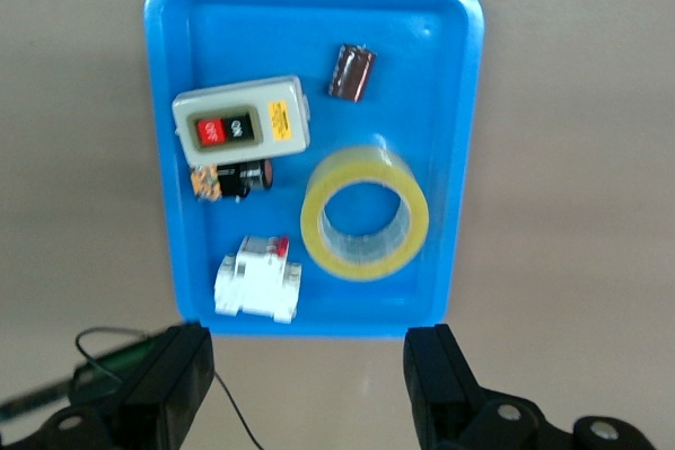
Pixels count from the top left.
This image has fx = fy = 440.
To face the blue tray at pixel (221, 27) head-on, the arm should shift in its camera frame up.
In the pointing direction, the distance still to close between the jaws and the blue tray is 21.4 cm.
The tape at pixel (374, 255) is located 23.9 cm from the end effector's fingertips.
I need to move sideways to line up with the blue tray, and the move is 8.5 cm to the left.
